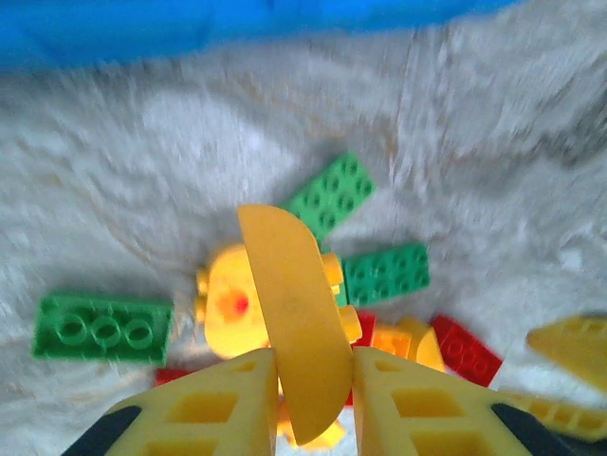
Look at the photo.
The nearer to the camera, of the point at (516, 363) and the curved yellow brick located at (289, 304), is the curved yellow brick located at (289, 304).
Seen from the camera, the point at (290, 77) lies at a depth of 23.4 cm.
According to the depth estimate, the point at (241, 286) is 20.5 cm from the camera.
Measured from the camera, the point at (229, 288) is 20.3 cm away.
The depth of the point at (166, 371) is 22.2 cm.
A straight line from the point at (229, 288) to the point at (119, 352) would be 6.7 cm long.
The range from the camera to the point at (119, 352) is 19.8 cm.
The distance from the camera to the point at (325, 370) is 8.9 cm.
